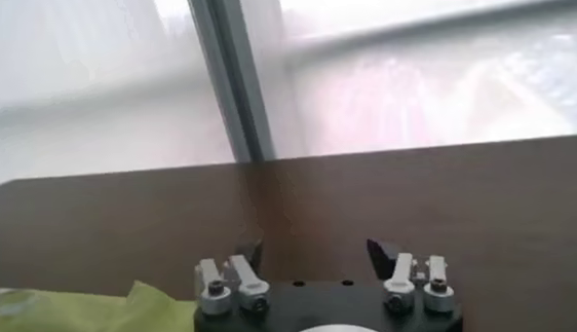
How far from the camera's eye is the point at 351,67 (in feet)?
2.15

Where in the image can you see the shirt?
(103, 319)

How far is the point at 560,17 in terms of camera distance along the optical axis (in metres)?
0.54

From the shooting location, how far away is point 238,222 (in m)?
0.50

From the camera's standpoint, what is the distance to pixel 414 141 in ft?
2.24

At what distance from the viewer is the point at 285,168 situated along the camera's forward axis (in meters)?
0.65

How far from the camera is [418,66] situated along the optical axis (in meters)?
0.62
